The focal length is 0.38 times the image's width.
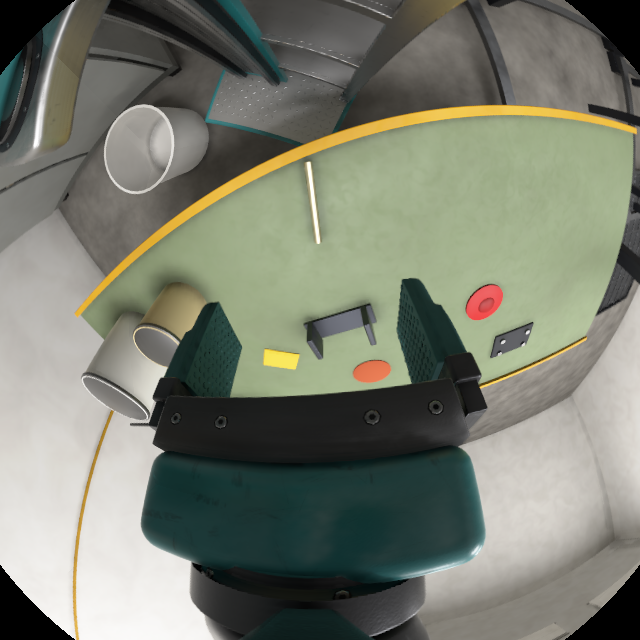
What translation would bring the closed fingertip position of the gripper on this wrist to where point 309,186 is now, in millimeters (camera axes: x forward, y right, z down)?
(168, -10, -182)

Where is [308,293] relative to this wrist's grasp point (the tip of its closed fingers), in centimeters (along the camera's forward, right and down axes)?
(30.9, -1.7, -4.6)

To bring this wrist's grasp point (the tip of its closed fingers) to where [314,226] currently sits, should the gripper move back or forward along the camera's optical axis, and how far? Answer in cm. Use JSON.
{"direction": "forward", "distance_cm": 21.0}

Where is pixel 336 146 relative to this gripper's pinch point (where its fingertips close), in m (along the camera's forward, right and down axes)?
(0.138, 0.027, -0.232)

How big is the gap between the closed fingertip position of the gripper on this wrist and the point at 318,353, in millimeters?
338

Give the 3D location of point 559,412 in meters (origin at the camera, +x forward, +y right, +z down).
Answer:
(3.383, 5.593, 2.160)

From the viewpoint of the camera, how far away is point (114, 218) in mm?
1051

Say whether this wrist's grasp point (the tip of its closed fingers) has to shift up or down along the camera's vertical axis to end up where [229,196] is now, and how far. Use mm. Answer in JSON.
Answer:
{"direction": "up", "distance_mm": 183}

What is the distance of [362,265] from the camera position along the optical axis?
1.313 feet

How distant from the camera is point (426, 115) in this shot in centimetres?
21.9

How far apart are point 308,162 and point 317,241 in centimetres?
12.2

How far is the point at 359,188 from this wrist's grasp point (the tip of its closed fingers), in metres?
0.27

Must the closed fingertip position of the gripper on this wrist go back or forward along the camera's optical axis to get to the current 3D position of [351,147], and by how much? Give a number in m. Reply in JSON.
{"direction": "forward", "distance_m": 0.138}

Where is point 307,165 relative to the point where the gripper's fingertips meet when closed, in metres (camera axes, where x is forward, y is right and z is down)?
(0.147, -0.012, -0.204)

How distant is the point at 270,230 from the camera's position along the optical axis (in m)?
0.36

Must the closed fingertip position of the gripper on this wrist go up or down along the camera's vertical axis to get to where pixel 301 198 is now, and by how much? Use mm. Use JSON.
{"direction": "up", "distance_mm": 175}

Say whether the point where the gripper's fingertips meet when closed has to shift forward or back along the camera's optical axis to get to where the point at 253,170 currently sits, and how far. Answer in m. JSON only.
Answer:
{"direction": "forward", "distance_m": 0.148}

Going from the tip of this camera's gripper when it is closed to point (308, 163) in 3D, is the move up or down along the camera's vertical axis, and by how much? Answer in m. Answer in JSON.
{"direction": "up", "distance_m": 0.206}
